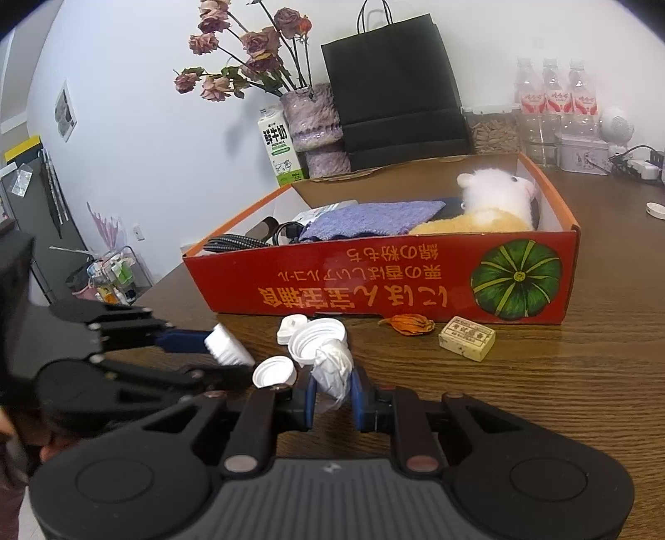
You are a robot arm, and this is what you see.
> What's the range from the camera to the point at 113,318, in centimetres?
It's 18.3 cm away.
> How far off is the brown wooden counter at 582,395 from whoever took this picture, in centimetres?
Depth: 12.5 cm.
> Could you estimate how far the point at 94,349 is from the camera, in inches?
About 5.5 in from the camera.
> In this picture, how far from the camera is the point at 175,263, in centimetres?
The point at 175,263 sits about 141.3 cm away.
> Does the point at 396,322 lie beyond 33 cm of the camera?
No.
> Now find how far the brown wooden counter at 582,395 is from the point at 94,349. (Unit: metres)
Best guess: 0.279 m.
